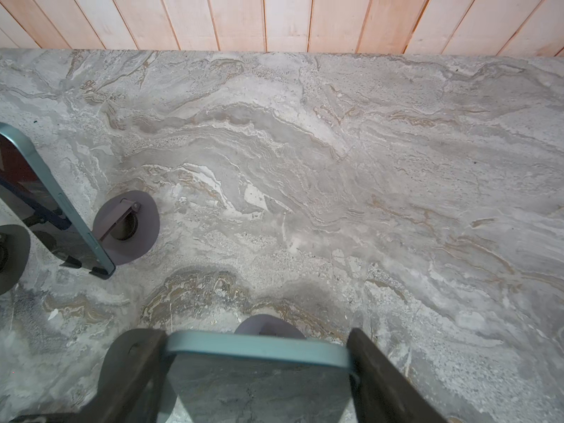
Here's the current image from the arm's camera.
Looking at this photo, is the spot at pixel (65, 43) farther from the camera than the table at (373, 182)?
yes
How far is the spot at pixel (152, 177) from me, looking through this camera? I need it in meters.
about 0.286 m
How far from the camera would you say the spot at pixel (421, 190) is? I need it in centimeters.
about 27.8 cm
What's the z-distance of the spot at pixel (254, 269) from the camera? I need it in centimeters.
about 25.1 cm
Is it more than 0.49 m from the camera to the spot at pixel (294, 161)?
no
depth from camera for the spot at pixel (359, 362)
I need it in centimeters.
about 8.5 cm
